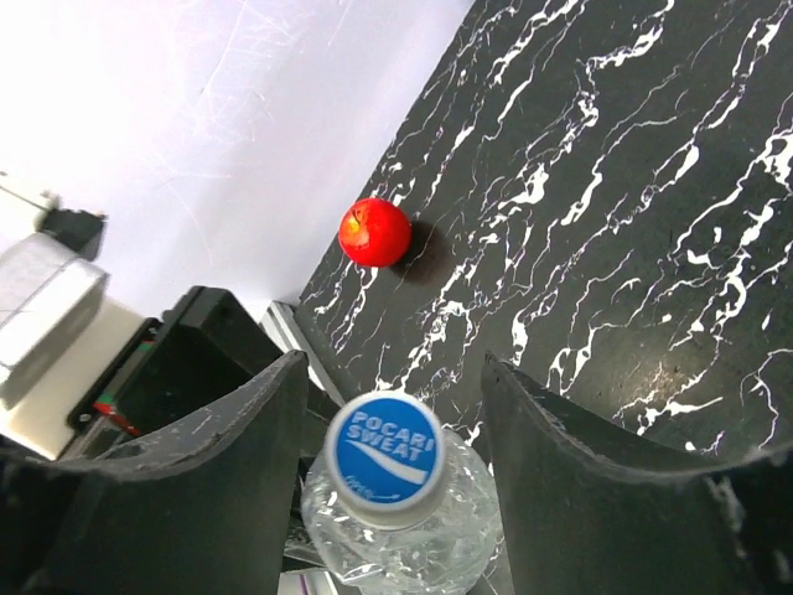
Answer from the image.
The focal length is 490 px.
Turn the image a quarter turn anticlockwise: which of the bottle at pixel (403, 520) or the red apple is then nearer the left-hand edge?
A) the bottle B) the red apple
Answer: B
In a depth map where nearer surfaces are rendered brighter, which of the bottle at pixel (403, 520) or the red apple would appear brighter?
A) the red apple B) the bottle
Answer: B
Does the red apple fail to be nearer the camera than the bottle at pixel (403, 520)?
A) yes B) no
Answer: A
